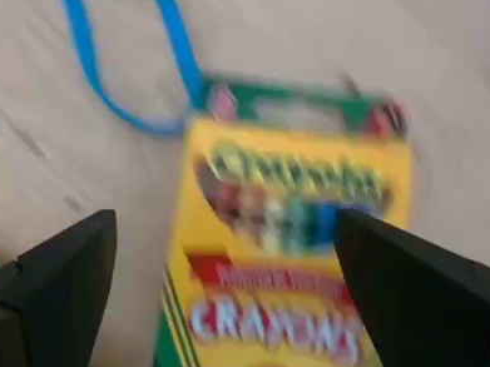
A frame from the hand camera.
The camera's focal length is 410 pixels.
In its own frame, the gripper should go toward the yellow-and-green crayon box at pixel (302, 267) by 3cm to the right and 2cm down.
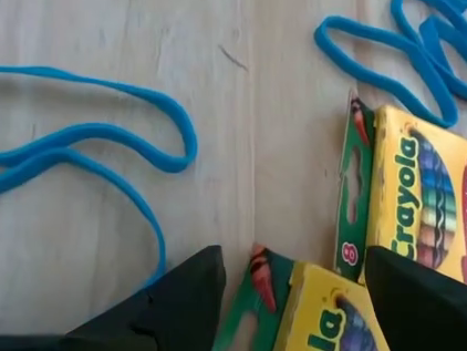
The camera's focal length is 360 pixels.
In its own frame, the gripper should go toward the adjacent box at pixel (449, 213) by 6cm to the right and 0cm up.
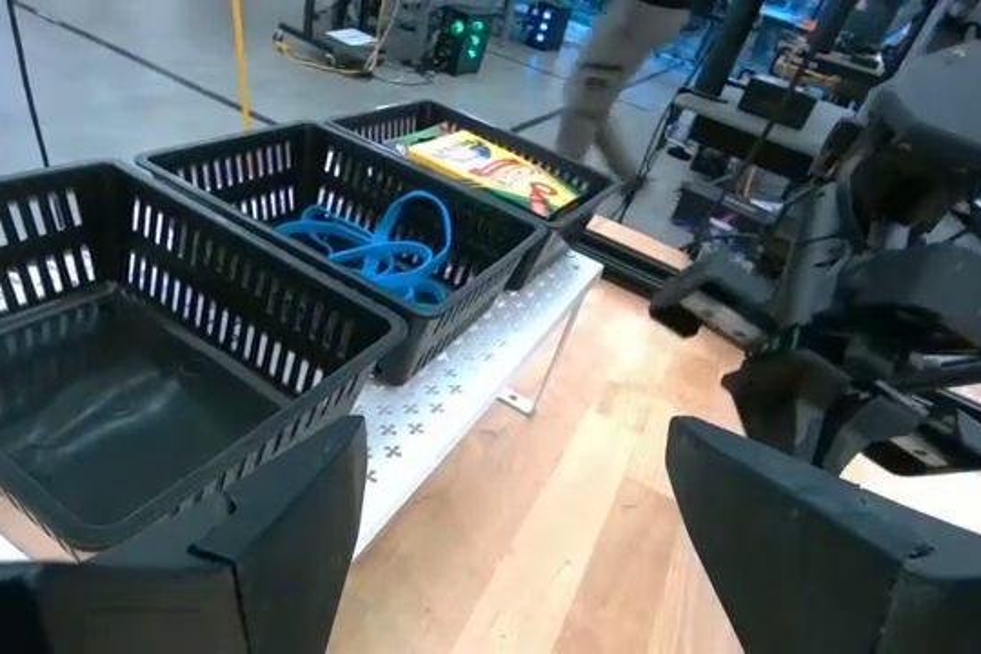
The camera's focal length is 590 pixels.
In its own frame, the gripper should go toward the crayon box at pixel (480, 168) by 0cm to the left and 3cm up.
